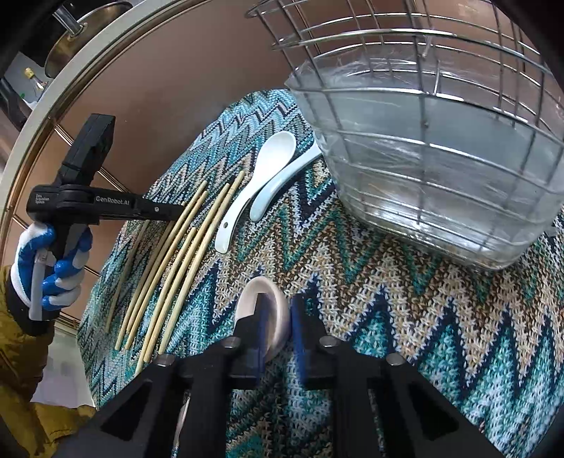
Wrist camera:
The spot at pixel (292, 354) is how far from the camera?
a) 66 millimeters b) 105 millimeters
b)
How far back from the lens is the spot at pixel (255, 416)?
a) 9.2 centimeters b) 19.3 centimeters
a)
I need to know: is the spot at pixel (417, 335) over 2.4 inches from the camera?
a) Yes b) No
a)
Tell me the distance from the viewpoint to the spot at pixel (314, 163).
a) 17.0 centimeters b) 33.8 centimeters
a)
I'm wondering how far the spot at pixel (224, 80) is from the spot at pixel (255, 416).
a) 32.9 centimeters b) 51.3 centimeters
b)
